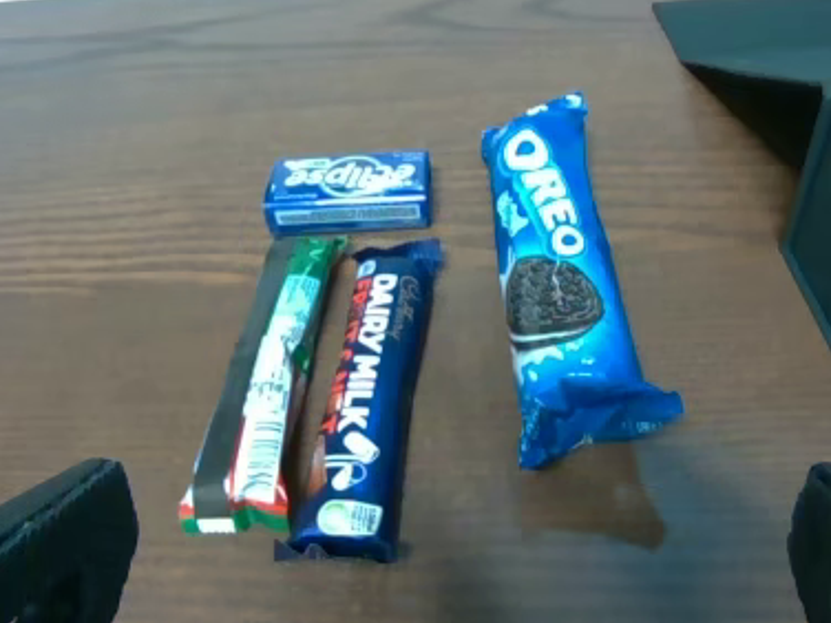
The distance from the fingertips to the dark blue wrapper at (350, 511) is 14.4 cm.
The distance from the fingertips to the Oreo packet at (591, 400) is 14.2 cm.
